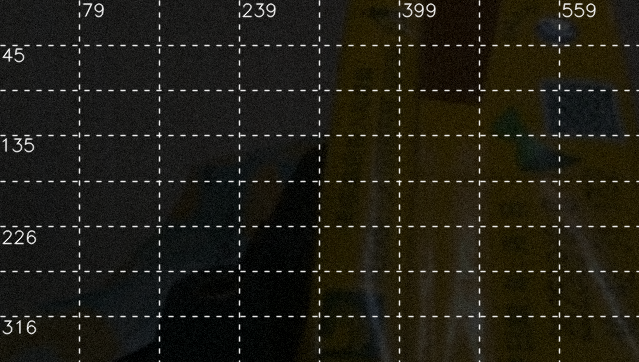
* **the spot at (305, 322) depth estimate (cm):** 7
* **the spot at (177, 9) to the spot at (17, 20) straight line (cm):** 9
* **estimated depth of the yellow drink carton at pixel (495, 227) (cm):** 7
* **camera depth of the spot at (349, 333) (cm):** 7
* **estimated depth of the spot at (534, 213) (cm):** 7
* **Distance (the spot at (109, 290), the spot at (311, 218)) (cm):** 16
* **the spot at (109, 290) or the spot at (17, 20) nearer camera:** spot at (109, 290)
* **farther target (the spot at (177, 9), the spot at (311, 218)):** spot at (177, 9)
